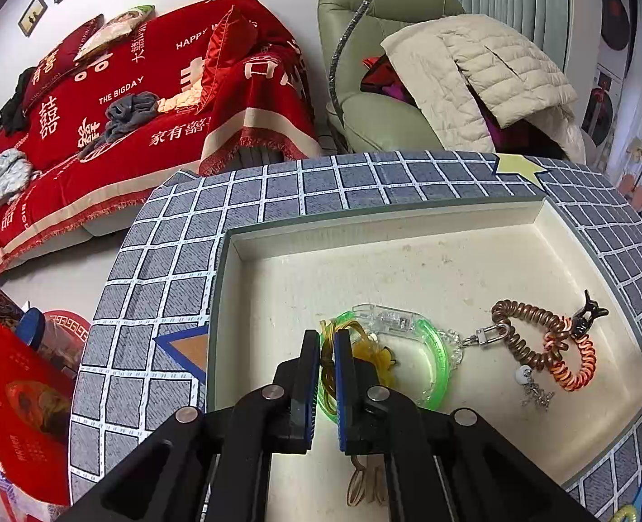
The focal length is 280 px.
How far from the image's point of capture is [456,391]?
5.27 inches

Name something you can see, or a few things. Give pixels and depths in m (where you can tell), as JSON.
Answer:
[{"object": "beige quilted jacket", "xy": [484, 75], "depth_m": 0.411}, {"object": "metal clasp", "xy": [484, 335], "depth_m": 0.151}, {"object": "small silver charm", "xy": [536, 394], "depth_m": 0.120}, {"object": "green bangle", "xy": [435, 365]}, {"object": "brown coil band", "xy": [529, 333]}, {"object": "red throw", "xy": [145, 93], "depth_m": 0.909}]

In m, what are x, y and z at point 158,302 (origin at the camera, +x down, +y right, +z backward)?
(0.033, -0.130, -0.195)

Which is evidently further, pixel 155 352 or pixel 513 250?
pixel 513 250

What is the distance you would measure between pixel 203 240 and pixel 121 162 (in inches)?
32.77

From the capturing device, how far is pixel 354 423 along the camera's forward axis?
0.067m

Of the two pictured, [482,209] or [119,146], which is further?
[119,146]

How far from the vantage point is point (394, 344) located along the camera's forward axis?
0.158 meters

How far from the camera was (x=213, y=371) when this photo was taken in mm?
127

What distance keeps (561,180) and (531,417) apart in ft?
1.139

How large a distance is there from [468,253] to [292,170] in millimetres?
203

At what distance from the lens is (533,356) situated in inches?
5.09

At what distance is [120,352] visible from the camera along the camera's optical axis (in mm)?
163

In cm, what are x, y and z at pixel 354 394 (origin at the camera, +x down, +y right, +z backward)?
(4.0, 1.0, -7.7)

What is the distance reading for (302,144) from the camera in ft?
2.401

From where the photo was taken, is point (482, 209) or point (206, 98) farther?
point (206, 98)

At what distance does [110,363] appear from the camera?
156 millimetres

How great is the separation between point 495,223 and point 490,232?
0.010m
